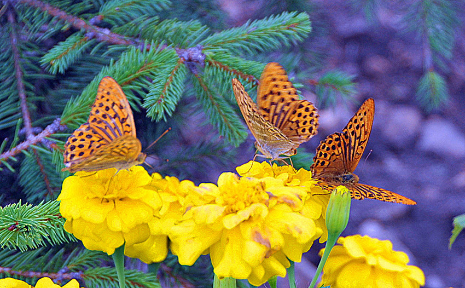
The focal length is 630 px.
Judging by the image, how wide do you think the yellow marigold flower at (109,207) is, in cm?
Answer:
5.5 cm
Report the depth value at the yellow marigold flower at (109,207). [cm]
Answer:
34.1 cm
